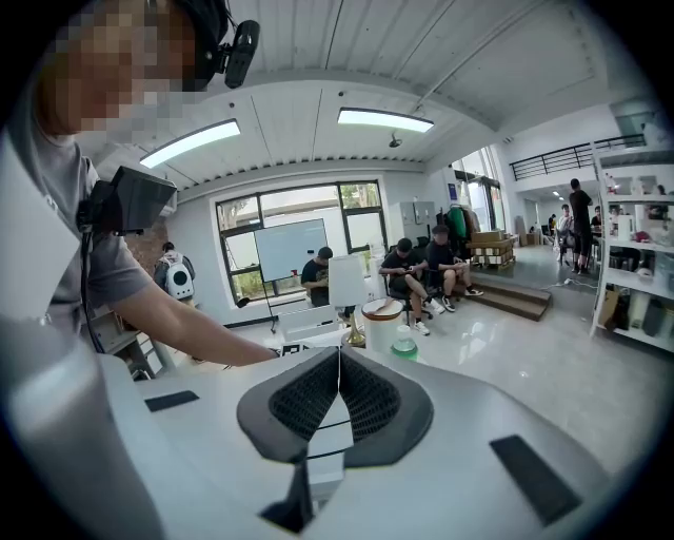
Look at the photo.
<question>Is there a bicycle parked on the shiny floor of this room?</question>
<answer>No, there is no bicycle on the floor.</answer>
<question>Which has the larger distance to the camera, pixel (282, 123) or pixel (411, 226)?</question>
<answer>Pixel (411, 226).</answer>
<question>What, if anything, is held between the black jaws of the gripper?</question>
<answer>The gripper isn't holding anything.</answer>
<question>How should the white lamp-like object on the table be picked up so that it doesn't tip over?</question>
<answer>Grip it gently by its base</answer>
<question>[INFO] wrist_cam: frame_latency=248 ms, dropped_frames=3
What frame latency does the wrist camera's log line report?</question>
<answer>248 ms</answer>
